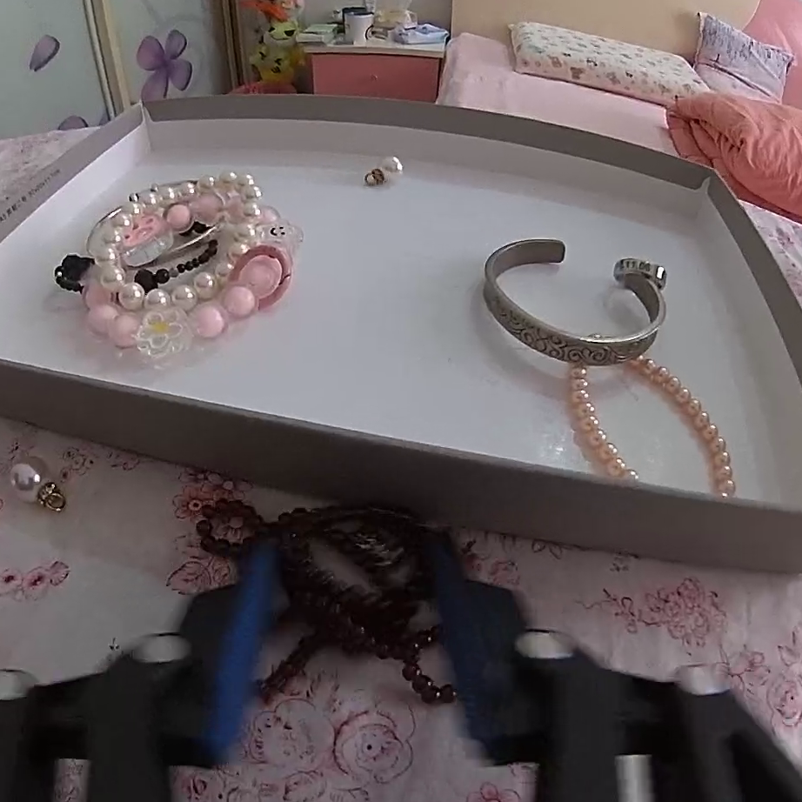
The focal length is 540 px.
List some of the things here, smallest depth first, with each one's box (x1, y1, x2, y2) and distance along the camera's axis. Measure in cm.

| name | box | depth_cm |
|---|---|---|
| dark red bead necklace | [197, 499, 456, 704] | 12.3 |
| pearl earring | [10, 456, 67, 512] | 13.4 |
| pink pearl bracelet | [569, 357, 736, 498] | 14.5 |
| silver ring | [483, 239, 666, 366] | 17.6 |
| pink pearl bracelet | [83, 171, 301, 358] | 19.3 |
| pearl earring | [364, 156, 404, 187] | 24.9 |
| floral pillow | [511, 22, 708, 107] | 121.4 |
| white mug | [344, 13, 374, 44] | 152.3 |
| pink nightstand | [303, 41, 444, 102] | 155.0 |

